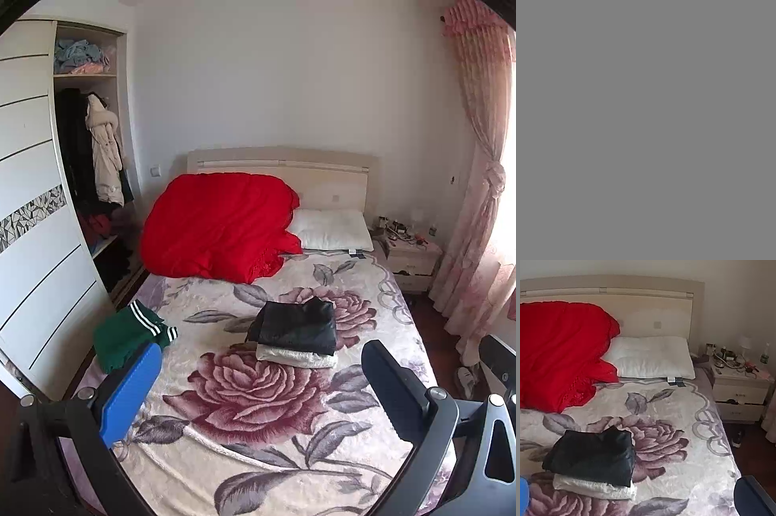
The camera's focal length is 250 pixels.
Q1. Depth to pixel 551,385, please.
Options: 0.13 m | 0.26 m | 0.53 m | 1.10 m
A1. 1.10 m

Q2. What is the depth value of pixel 696,303?
Options: 1.56 m | 3.11 m
A2. 1.56 m

Q3. which is nearer, the pillow seen at 653,360 or the red quilt seen at 536,358
Options: the pillow | the red quilt
A3. the red quilt

Q4. Tell me the distance from the viewpoint to pixel 730,356.
Options: 1.69 m | 3.15 m
A4. 1.69 m

Q5. Which is at a greater distance from the camera, pixel 605,283 or pixel 678,411?
Options: pixel 605,283 | pixel 678,411
A5. pixel 605,283

Q6. Please identify which of pixel 528,298 and pixel 546,509 is nearest the camera.
Options: pixel 546,509 | pixel 528,298
A6. pixel 546,509

Q7. Using depth, how far is the pillow seen at 653,360 from the red quilt seen at 536,358?
Options: 1.20 m | 2.16 m | 0.66 m
A7. 0.66 m

Q8. Straight-line distance, pixel 528,298 to pixel 730,356?
Options: 1.45 m | 0.93 m
A8. 1.45 m

